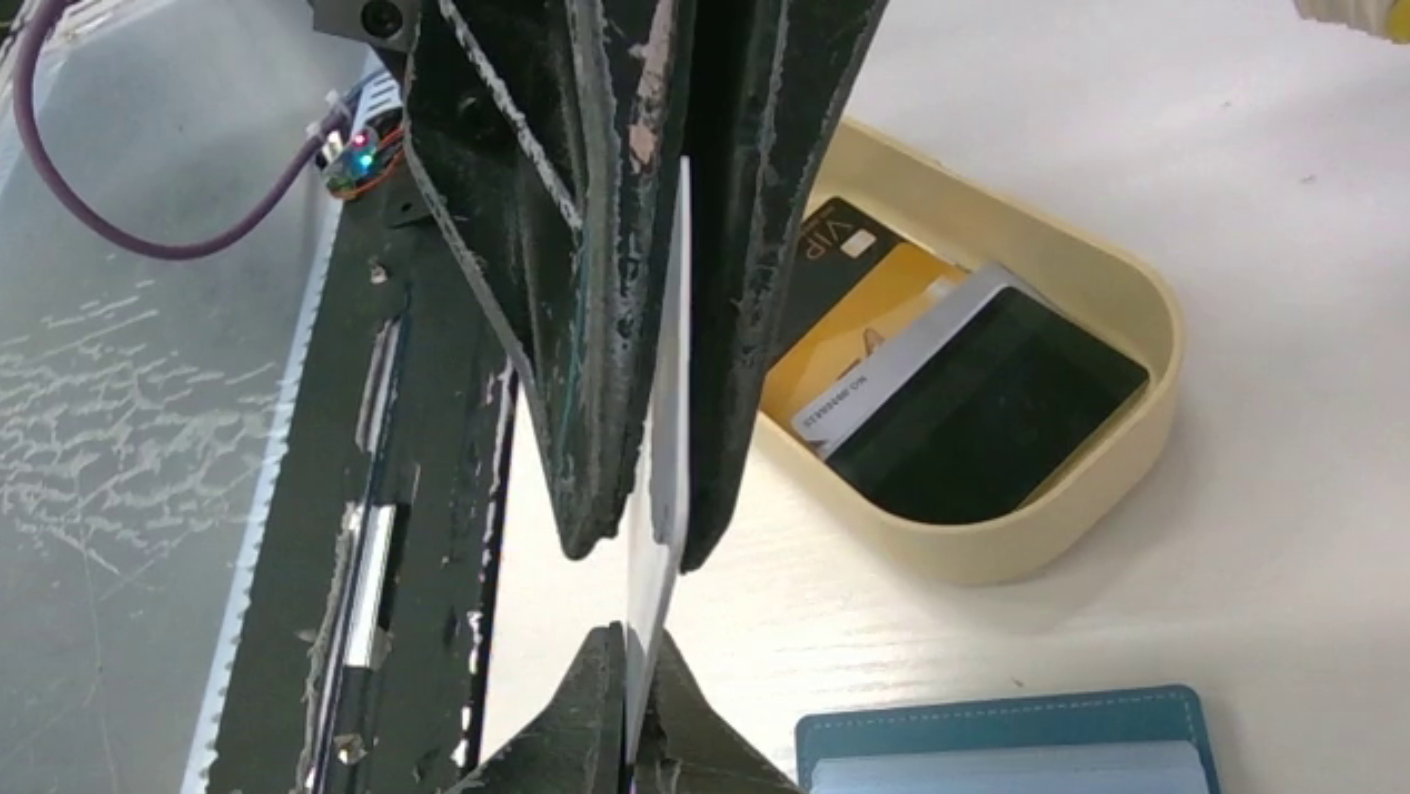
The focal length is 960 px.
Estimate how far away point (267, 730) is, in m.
0.36
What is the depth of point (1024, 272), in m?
0.30
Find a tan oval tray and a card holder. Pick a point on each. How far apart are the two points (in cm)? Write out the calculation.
Tan oval tray: pixel (1081, 523), depth ~ 26.0 cm
Card holder: pixel (1013, 726), depth ~ 25.3 cm
Offset across the image ~ 5.8 cm
Depth offset = 26.0 - 25.3 = 0.7 cm
Straight-line distance = sqrt(offset across the image**2 + depth offset**2) = sqrt(5.8**2 + 0.7**2) = 5.8 cm
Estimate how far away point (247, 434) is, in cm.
44.9
